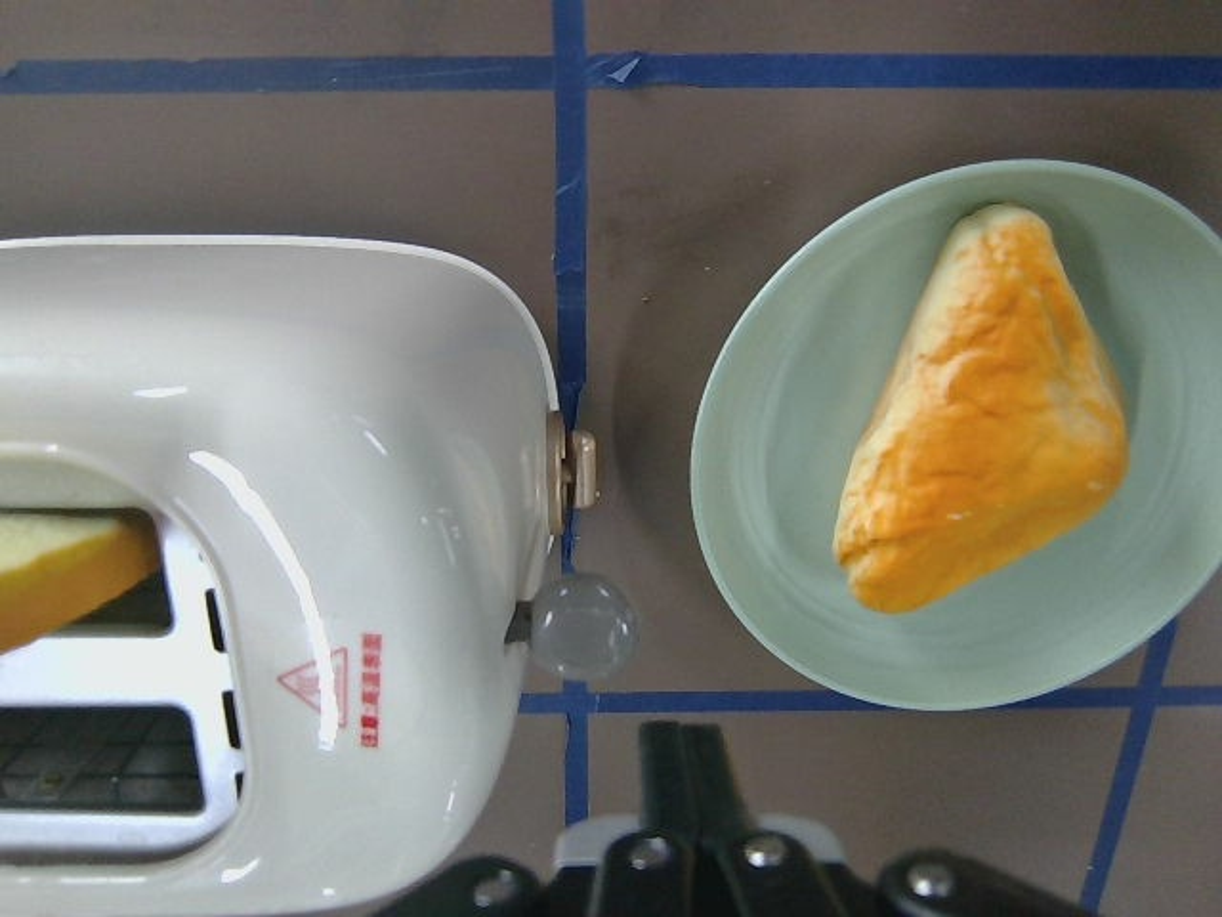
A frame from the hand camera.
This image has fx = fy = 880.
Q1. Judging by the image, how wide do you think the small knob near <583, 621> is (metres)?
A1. roughly 0.022m

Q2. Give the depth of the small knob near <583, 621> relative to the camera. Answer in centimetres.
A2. roughly 18.3cm

